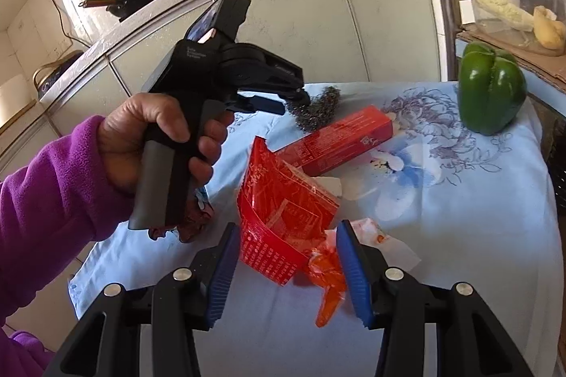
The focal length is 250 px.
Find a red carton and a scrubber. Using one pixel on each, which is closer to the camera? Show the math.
Red carton: pixel (339, 141), depth ≈ 23.0 cm
Scrubber: pixel (321, 109), depth ≈ 27.6 cm
Comparison: 23.0 < 27.6
Closer to the camera: red carton
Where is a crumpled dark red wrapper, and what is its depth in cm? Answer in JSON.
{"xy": [196, 222], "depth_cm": 22.9}
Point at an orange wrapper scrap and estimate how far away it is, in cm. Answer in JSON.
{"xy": [325, 280], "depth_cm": 13.3}
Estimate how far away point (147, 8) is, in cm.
53.2
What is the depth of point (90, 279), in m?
0.225
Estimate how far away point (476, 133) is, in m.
0.198
